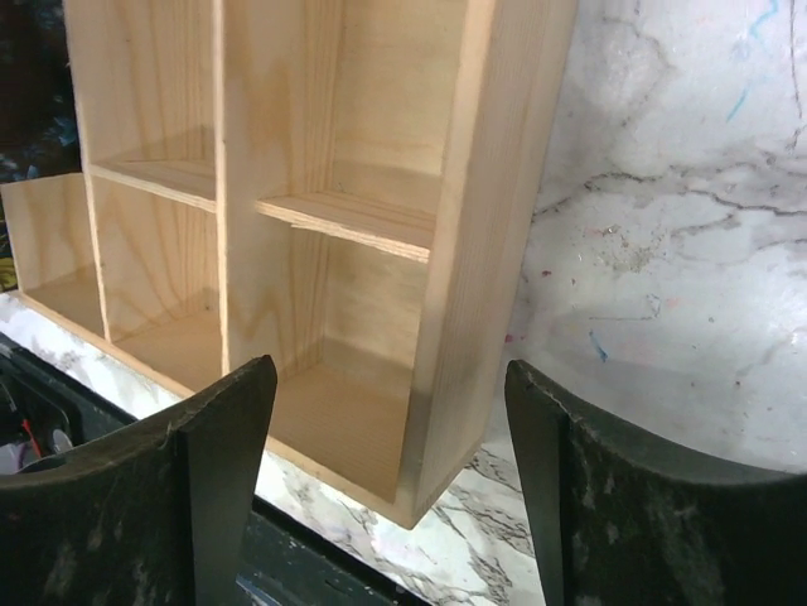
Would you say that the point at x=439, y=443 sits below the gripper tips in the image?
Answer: yes
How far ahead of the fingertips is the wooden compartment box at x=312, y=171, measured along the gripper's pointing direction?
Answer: 69 mm
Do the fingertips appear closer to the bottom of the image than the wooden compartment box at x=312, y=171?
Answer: yes
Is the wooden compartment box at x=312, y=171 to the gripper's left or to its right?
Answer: left
